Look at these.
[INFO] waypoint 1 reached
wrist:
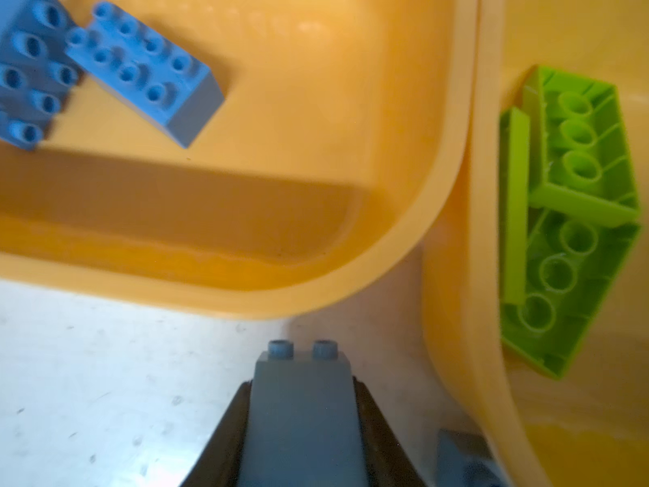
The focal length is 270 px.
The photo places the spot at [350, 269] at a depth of 6 cm.
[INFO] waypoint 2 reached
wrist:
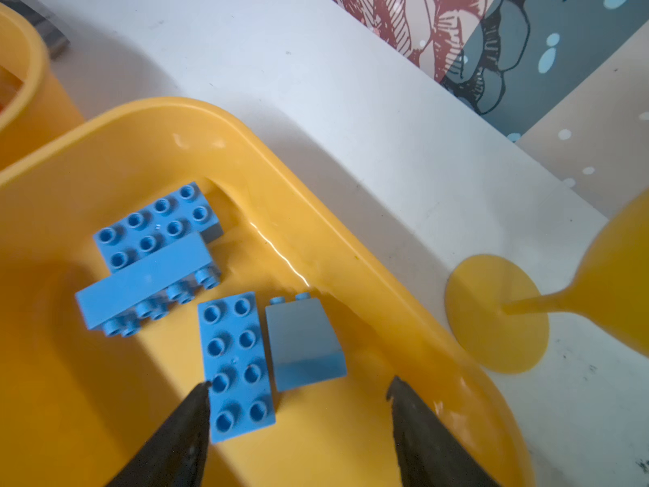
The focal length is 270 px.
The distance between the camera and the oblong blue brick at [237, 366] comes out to 14 cm.
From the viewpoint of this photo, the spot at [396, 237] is 21 cm away.
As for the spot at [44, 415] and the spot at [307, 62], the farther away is the spot at [307, 62].
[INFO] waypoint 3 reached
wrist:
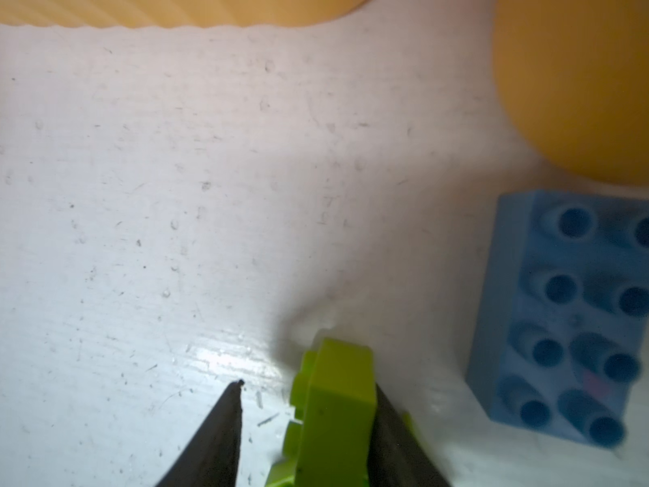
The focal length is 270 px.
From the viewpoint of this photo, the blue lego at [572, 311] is 8 cm away.
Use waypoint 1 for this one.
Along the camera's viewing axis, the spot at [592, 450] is 10 cm out.
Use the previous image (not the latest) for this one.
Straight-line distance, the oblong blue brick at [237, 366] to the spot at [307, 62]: 24 cm.
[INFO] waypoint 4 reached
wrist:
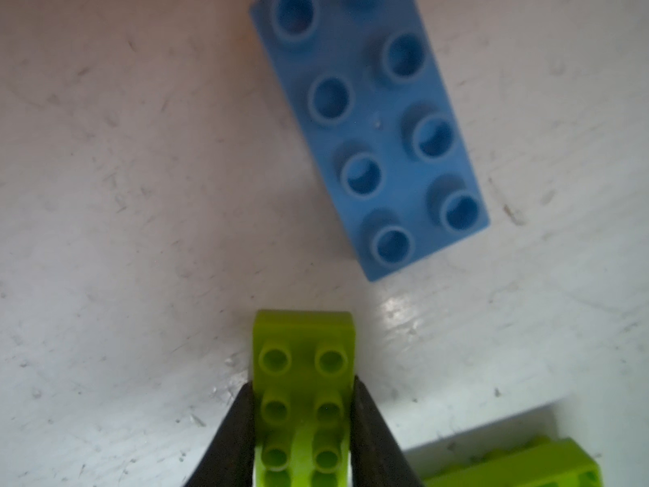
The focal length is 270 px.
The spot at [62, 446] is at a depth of 10 cm.
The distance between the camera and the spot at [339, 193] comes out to 6 cm.
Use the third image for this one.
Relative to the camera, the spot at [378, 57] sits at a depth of 10 cm.
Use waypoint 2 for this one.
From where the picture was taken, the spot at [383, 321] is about 14 cm away.
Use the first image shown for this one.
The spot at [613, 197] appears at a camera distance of 10 cm.
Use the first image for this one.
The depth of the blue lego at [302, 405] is 8 cm.
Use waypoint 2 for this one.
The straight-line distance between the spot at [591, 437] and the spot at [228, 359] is 23 cm.
